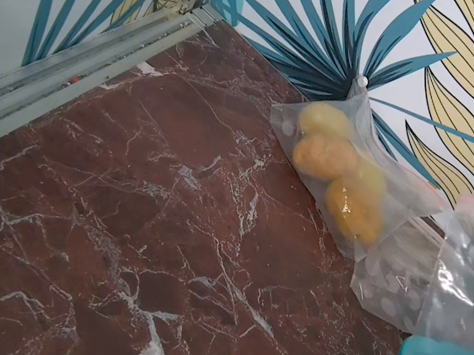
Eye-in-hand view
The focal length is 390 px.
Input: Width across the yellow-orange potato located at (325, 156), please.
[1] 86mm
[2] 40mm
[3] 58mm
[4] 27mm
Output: 3
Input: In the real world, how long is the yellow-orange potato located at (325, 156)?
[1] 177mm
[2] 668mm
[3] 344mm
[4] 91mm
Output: 4
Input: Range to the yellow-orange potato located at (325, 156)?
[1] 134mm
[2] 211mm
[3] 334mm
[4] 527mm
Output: 4
